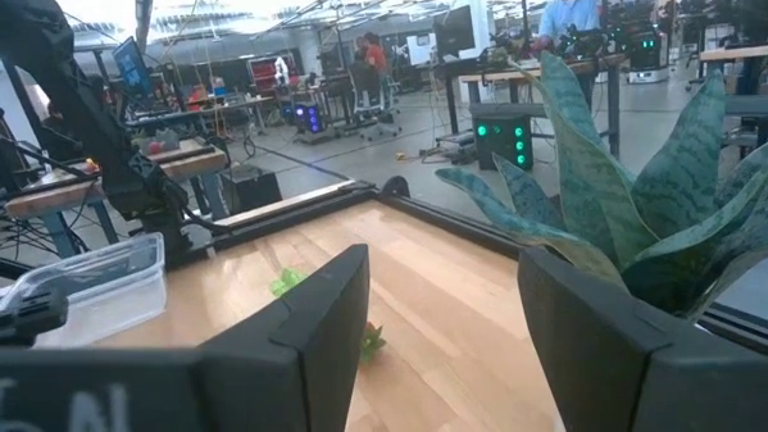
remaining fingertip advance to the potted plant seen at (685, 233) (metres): 0.06
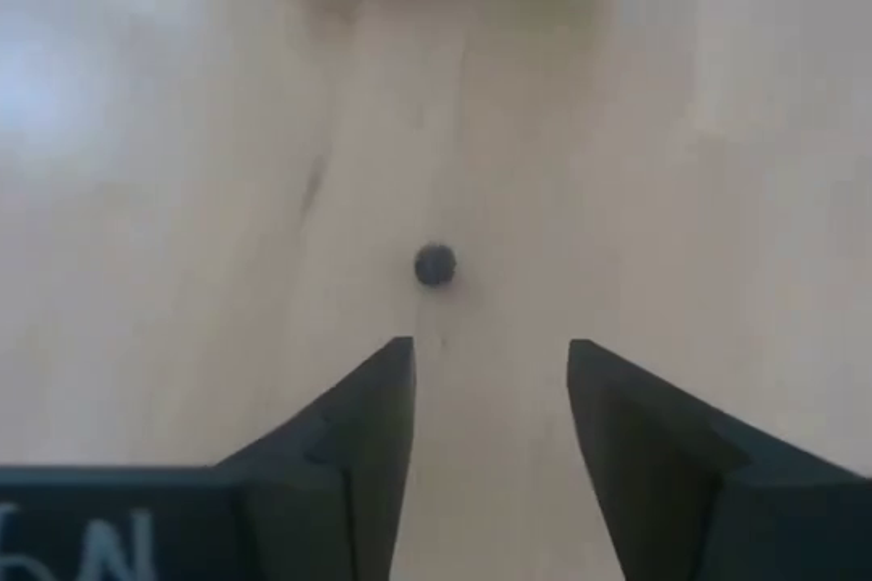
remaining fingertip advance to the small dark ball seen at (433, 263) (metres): 0.09
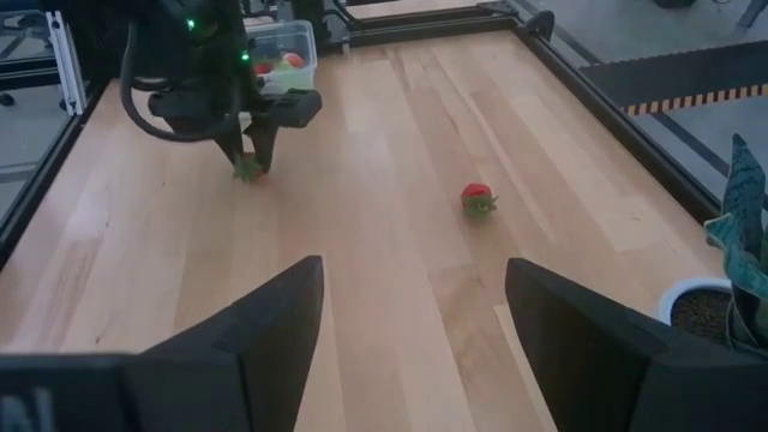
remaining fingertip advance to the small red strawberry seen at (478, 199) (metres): 0.29
